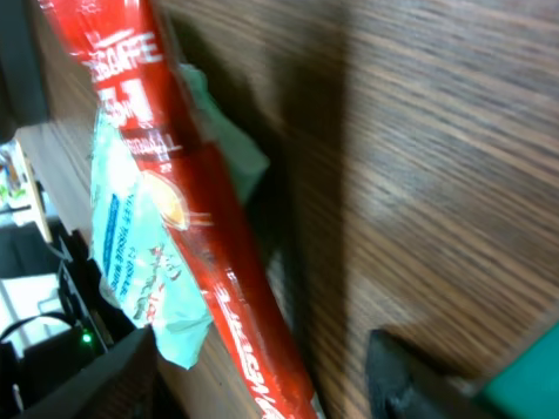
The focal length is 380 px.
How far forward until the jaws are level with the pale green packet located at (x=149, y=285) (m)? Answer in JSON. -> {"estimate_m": 0.046}
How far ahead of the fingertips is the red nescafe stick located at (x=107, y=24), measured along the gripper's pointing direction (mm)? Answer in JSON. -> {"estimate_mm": 8}
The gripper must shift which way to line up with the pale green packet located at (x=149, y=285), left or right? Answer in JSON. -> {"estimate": "left"}
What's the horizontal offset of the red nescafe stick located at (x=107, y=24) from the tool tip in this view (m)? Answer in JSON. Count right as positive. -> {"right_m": -0.029}
